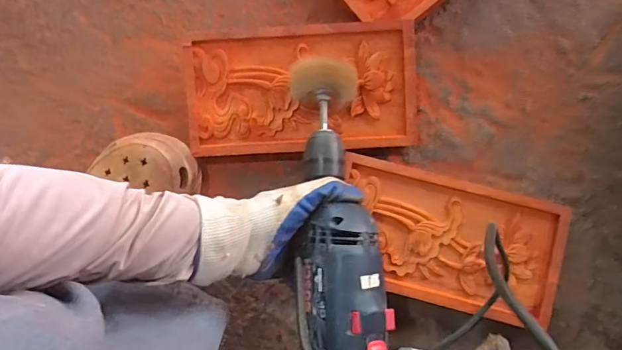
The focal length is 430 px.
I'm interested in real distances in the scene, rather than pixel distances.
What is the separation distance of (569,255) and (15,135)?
0.656 m

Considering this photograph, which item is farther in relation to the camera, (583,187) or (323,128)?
(583,187)

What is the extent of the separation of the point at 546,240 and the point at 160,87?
0.469 m

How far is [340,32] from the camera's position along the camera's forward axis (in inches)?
18.24

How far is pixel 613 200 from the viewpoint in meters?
0.470

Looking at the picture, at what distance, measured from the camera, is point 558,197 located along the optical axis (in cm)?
47.8

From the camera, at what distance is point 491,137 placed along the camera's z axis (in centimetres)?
49.1

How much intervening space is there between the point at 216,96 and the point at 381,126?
0.606 feet

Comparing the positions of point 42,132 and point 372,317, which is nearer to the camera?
point 372,317

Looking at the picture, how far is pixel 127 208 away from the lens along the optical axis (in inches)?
11.31

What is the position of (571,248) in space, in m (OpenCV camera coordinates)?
(0.290, 0.081, 0.477)

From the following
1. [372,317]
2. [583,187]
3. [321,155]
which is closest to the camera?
[372,317]

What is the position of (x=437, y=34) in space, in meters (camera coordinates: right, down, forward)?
(0.149, -0.165, 0.506)

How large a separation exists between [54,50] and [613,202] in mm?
671

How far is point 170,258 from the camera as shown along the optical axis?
31.0 cm

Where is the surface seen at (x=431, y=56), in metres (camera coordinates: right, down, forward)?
(0.141, -0.139, 0.503)

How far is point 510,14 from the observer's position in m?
0.501

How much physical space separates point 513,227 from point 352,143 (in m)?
0.196

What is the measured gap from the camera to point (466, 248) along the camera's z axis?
461 millimetres

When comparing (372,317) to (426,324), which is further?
(426,324)

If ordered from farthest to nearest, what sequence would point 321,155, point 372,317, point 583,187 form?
point 583,187, point 321,155, point 372,317

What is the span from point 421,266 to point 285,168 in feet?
0.614

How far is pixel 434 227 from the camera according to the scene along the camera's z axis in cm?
46.6
